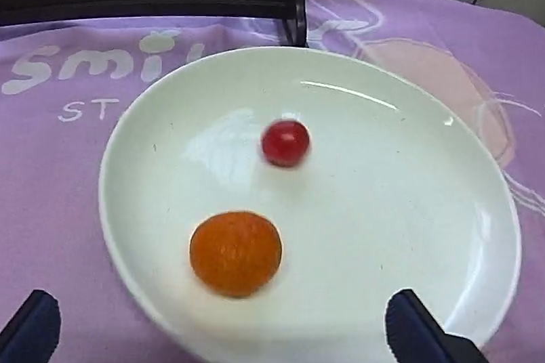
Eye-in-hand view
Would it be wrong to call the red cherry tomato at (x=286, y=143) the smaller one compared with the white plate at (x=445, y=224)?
no
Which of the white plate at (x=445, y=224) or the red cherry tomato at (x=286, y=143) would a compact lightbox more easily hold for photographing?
the red cherry tomato
